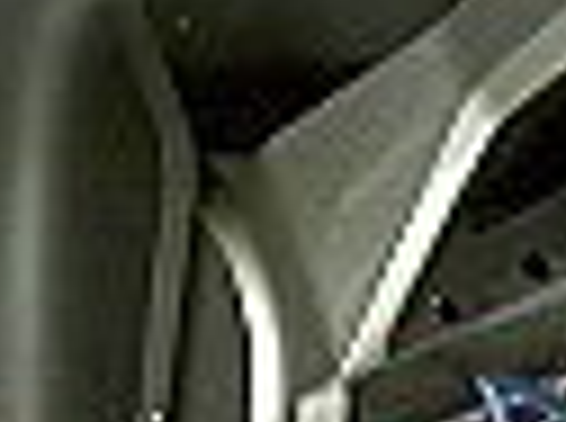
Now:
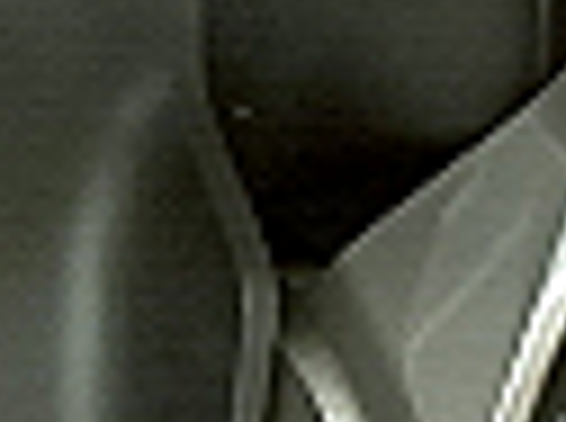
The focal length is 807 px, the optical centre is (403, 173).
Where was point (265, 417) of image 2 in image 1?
[184, 279]
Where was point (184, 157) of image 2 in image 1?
[117, 47]
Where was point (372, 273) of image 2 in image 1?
[287, 165]
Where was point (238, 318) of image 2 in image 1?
[159, 187]
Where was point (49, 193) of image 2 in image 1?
out of view
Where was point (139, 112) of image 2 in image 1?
[78, 6]
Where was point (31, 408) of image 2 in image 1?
out of view
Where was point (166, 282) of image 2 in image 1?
[99, 157]
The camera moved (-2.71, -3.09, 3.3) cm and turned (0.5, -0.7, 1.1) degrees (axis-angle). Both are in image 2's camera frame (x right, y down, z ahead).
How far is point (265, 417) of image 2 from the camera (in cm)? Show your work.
Match in image 1: (184, 279)
Lens distortion: small
With the camera's turn undone = (184, 279) rotated by (-0.5, 0.7, -1.1) degrees = (196, 290)
Disparity in y = 290 - 417 = -127 px
Pixels from centre = 290 - 173 = 117 px
Depth = (focal length * move down - pixels from centre * move ahead) / disparity = (807 * (-3.09) - 117 * 3.3) / (-127) = (-2493.63 - 386.1) / (-127) = -2879.73 / (-127) = 22.7 cm
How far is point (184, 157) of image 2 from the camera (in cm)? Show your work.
Match in image 1: (117, 47)
Lens distortion: small
With the camera's turn undone = (117, 47) rotated by (-0.5, 0.7, -1.1) degrees = (126, 60)
Disparity in y = 60 - 157 = -97 px
Pixels from centre = 60 - 173 = -113 px
Depth = (focal length * move down - pixels from centre * move ahead) / disparity = (807 * (-3.09) - (-113) * 3.3) / (-97) = (-2493.63 - (-372.9)) / (-97) = -2120.73 / (-97) = 21.9 cm
